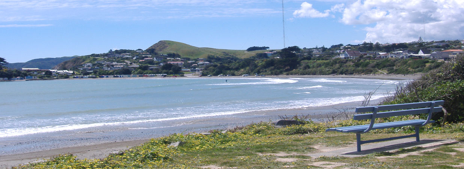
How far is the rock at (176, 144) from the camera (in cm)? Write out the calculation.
Edges: (168, 145), (185, 142)
Actual size ~ 31.4 cm
Size in pixels = sqrt((185 - 168)**2 + (145 - 142)**2) = 17 px
Focal length ~ 390 px
Depth = focal length * actual size / size in pixels = 390 * 31.4 / 17 = 720.4 cm
